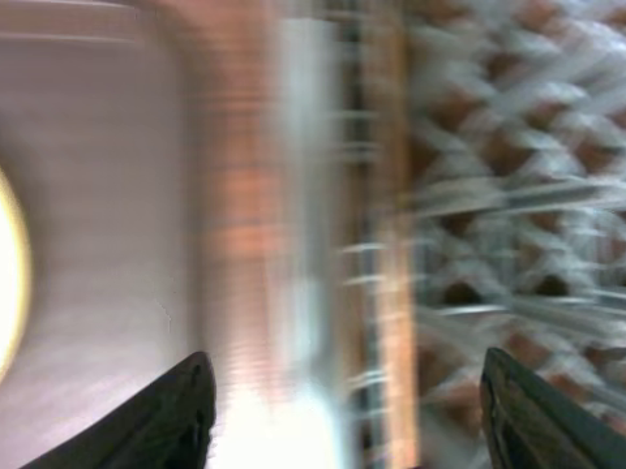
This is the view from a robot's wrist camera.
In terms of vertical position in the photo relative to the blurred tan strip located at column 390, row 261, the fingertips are further down.
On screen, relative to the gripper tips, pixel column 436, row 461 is lower.
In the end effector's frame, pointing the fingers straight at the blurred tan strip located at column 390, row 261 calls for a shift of 2.6cm right and 3.5cm down.
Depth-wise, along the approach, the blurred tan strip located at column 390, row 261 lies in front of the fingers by 12.4cm.
